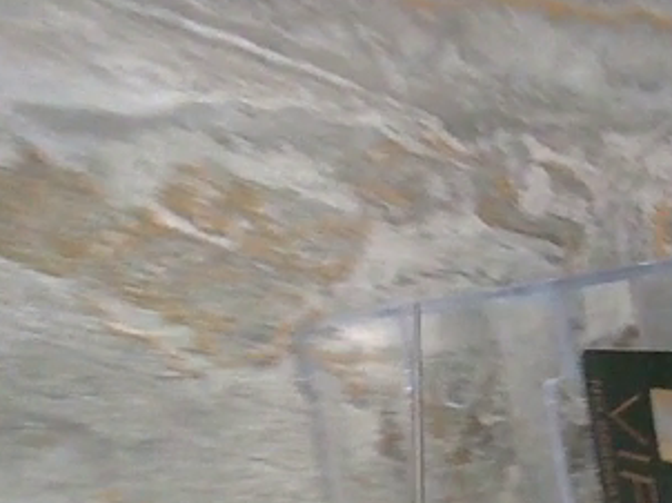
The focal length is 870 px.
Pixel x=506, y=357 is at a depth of 8 in.
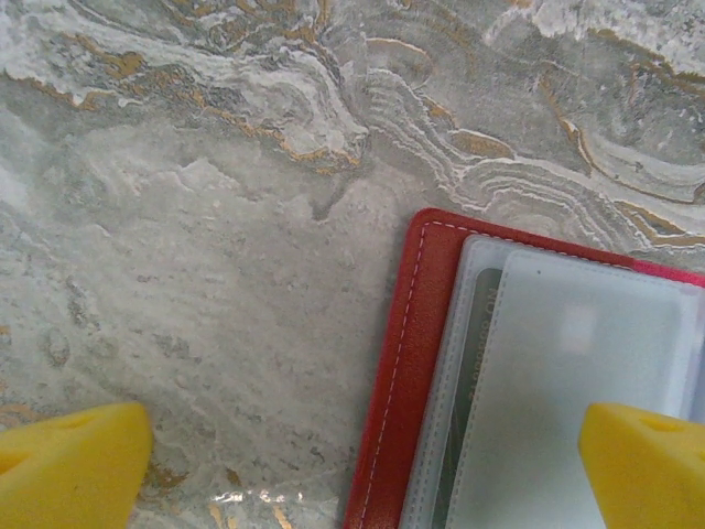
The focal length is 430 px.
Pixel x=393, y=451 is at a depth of 4 in.
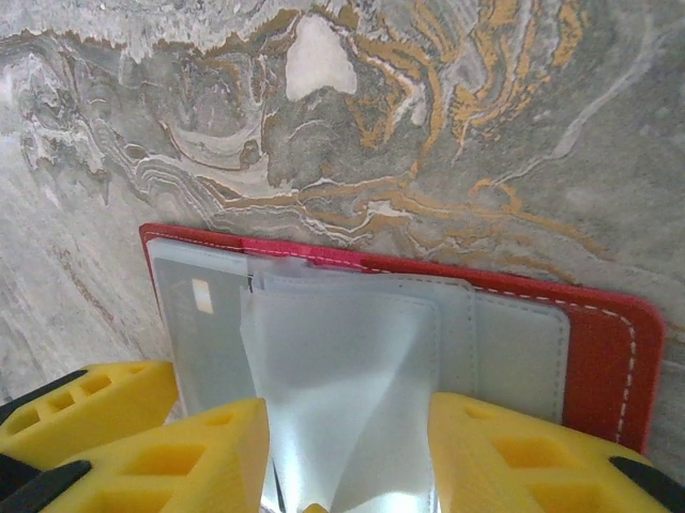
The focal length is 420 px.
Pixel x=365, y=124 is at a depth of 4 in.
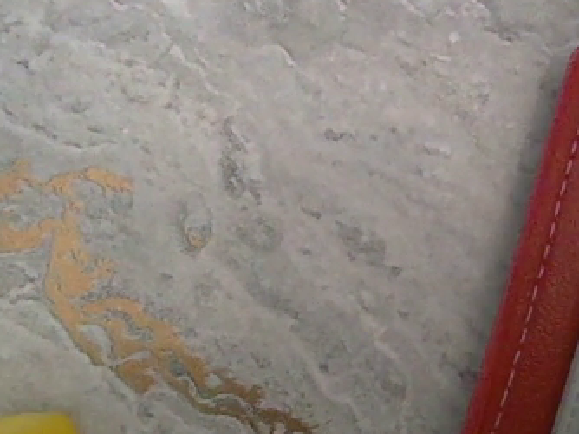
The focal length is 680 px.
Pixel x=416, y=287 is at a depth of 4 in.
